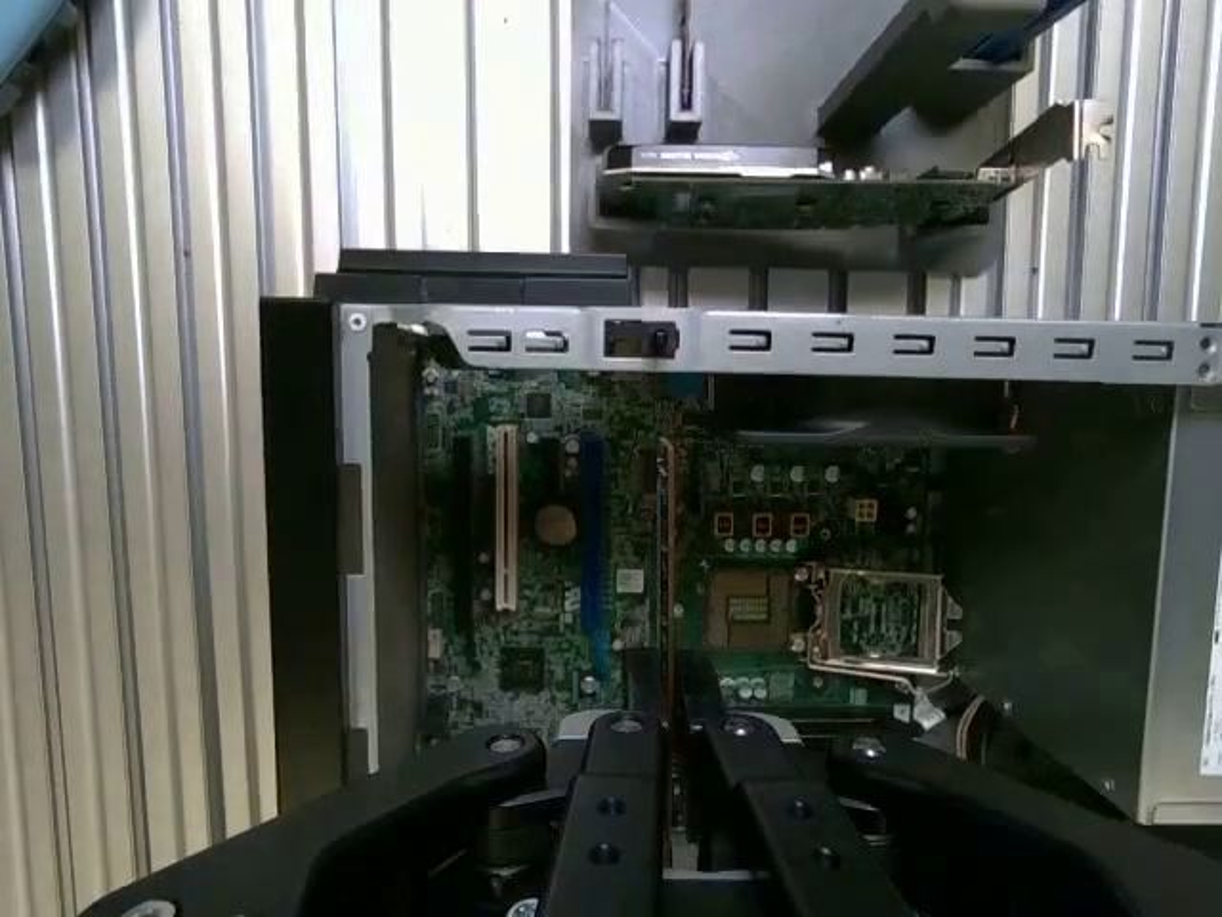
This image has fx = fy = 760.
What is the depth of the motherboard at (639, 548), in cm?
37.1
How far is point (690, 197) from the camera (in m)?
0.30
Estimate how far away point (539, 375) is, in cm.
35.8
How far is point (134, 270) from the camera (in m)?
0.36
